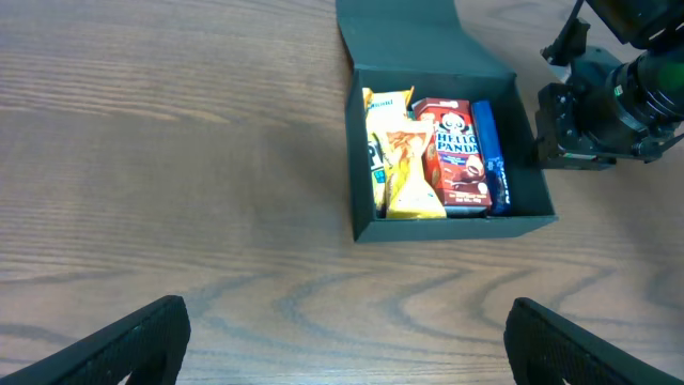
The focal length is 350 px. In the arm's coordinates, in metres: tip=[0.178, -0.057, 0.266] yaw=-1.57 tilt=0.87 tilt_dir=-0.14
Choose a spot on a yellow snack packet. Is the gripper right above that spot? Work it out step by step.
Yellow snack packet: at (414, 203)
Going straight down, the gripper lands at: (297, 334)
Gap right in the picture ≈ 0.109 m
Gap up in the picture ≈ 0.125 m
Picture right, in the arm's axes = (cos(yaw), sin(yaw)) = (cos(-1.57), sin(-1.57)) = (0.001, -1.000)
Picture up, in the arm's axes = (-sin(yaw), cos(yaw)) = (1.000, 0.001)
Move = gap right × picture right + gap up × picture up = 0.109 × (0.001, -1.000) + 0.125 × (1.000, 0.001) = (0.125, -0.109) m
Target = tip + move = (0.178, -0.057) + (0.125, -0.109) = (0.303, -0.166) m
Distance to move = √(0.125² + (-0.109)²) = 0.166 m
Lined up (within 0.02 m)? 0.166 ≥ 0.02, so no
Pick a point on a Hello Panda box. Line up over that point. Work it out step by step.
Hello Panda box: at (452, 156)
Going straight down, the gripper lands at: (297, 334)
Gap right in the picture ≈ 0.162 m
Gap up in the picture ≈ 0.190 m
Picture right, in the arm's axes = (cos(yaw), sin(yaw)) = (cos(-1.57), sin(-1.57)) = (0.001, -1.000)
Picture up, in the arm's axes = (-sin(yaw), cos(yaw)) = (1.000, 0.001)
Move = gap right × picture right + gap up × picture up = 0.162 × (0.001, -1.000) + 0.190 × (1.000, 0.001) = (0.190, -0.162) m
Target = tip + move = (0.178, -0.057) + (0.190, -0.162) = (0.368, -0.219) m
Distance to move = √(0.190² + (-0.162)²) = 0.250 m
Lined up before moving (within 0.02 m)? 0.250 ≥ 0.02, so no
